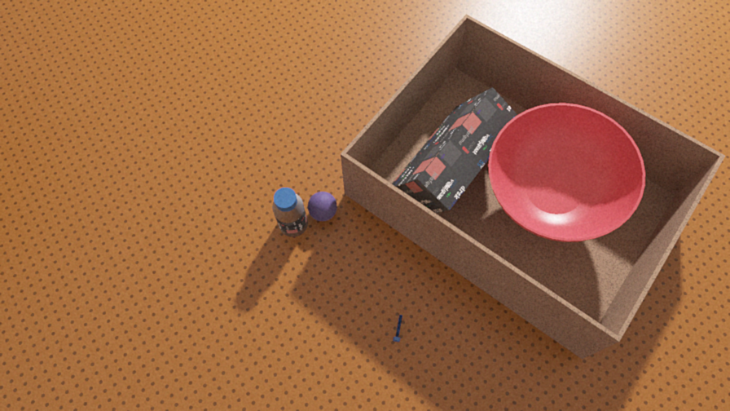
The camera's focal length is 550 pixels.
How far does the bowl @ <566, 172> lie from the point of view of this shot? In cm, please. The bowl @ <566, 172> appears at a camera distance of 78.7 centimeters.
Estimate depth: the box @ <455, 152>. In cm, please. Looking through the camera, the box @ <455, 152> is about 73.4 centimeters away.
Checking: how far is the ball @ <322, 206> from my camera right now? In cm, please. The estimated depth of the ball @ <322, 206> from the camera is 77.8 centimeters.
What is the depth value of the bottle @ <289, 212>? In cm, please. Looking through the camera, the bottle @ <289, 212> is about 73.9 centimeters away.
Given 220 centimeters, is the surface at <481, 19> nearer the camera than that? yes
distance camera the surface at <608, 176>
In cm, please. The camera sees the surface at <608, 176> at a depth of 76.3 centimeters.
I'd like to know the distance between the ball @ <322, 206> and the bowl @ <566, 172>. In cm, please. The actual distance between the ball @ <322, 206> and the bowl @ <566, 172> is close to 35.2 centimeters.
